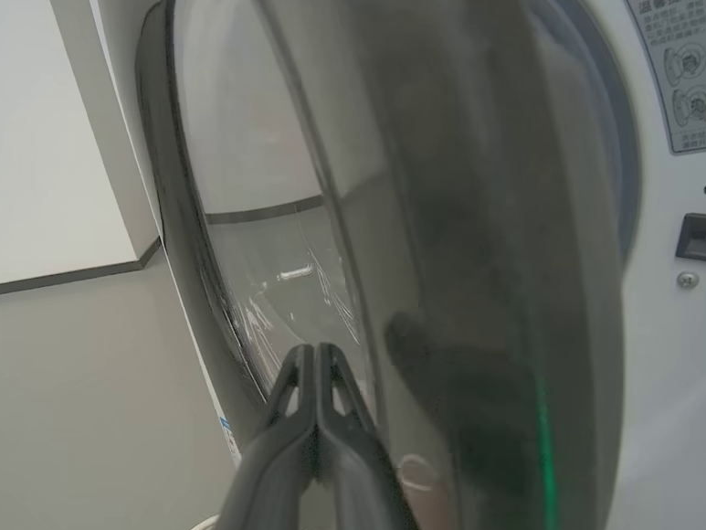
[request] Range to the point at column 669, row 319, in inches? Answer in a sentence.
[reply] The distance between the lens and the point at column 669, row 319 is 9.0in.
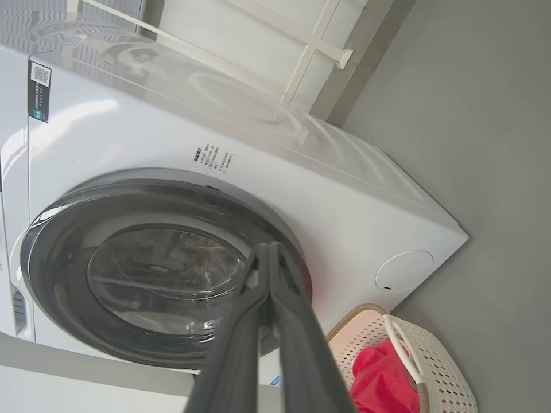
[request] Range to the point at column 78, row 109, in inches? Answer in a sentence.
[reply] The distance between the lens and the point at column 78, row 109 is 12.0in.
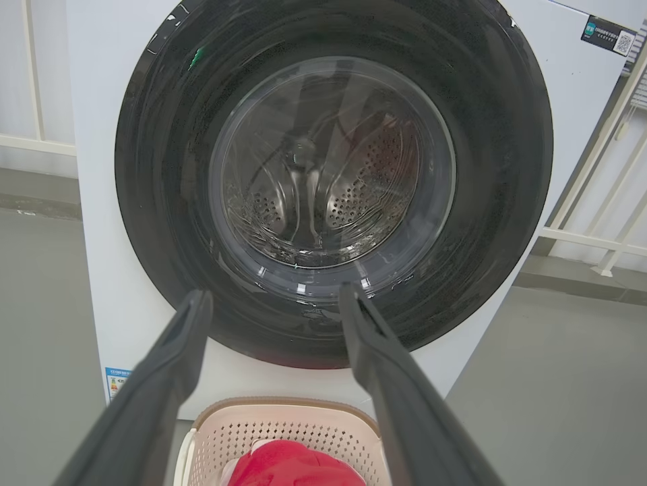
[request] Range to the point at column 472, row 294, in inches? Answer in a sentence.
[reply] The distance between the lens and the point at column 472, row 294 is 16.5in.
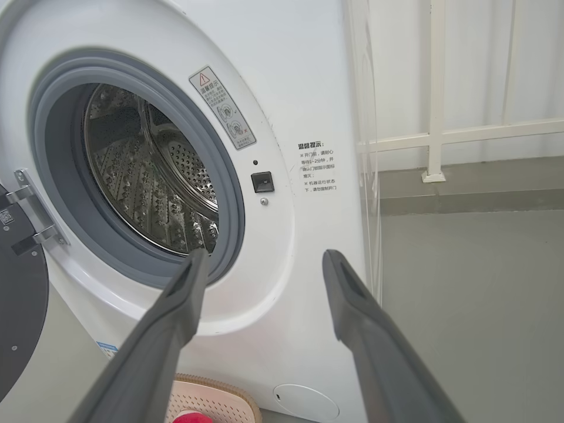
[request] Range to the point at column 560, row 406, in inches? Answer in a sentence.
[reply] The distance between the lens and the point at column 560, row 406 is 17.1in.
